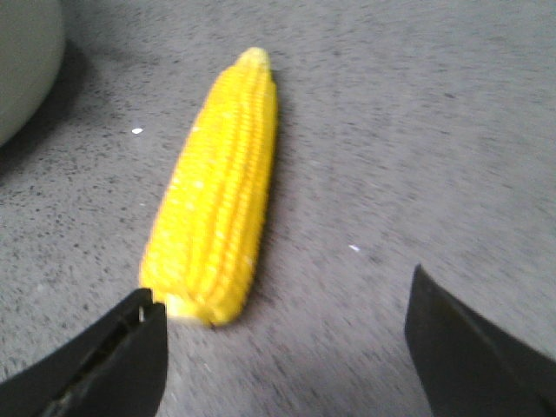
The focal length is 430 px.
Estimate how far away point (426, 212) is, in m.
0.247
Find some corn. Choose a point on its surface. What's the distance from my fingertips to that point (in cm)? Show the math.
Where the fingertips would meet: pixel (286, 315), depth ≈ 11.7 cm
Corn: pixel (200, 258), depth ≈ 18.9 cm
Ahead = object depth - fingertip depth = 18.9 - 11.7 = 7.2 cm
Right of the fingertips ≈ -3.6 cm
Down from the fingertips ≈ -0.5 cm
Straight-line distance = √(ahead² + right² + down²) = √(7.2² + (-3.6)² + (-0.5)²) = 8.1 cm
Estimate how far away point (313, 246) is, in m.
0.238
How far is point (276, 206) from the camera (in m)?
0.254
